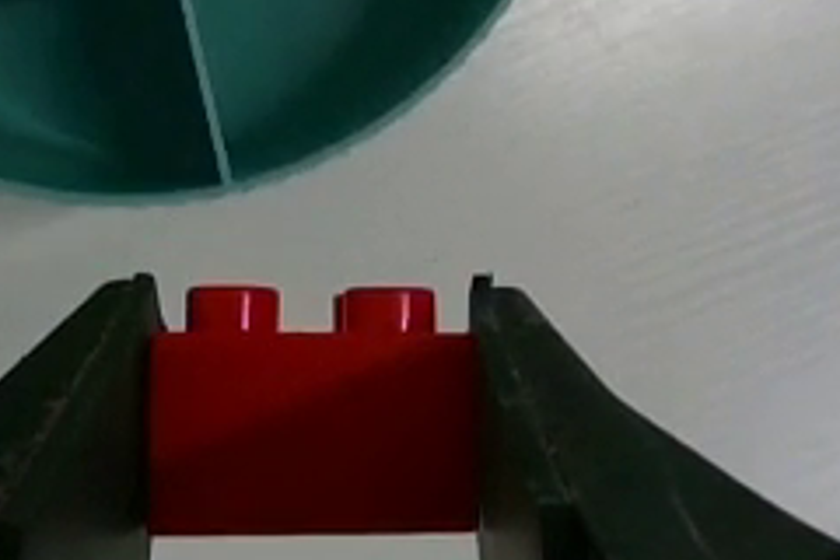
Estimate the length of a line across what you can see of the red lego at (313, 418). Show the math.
Physical span ≈ 1.8 cm
Endpoints: (313, 334), (313, 533)
Apparent span = 533 − 334 = 199 px
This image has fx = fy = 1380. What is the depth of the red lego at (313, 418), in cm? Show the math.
Depth = focal length × physical span / apparent span = 1380 × 1.8 / 199 = 12.5 cm
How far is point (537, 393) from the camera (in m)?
0.109
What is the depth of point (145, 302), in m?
0.141
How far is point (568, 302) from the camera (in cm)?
32.3
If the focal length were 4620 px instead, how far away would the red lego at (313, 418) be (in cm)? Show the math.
Depth = focal length × physical span / apparent span = 4620 × 1.8 / 199 = 41.8 cm
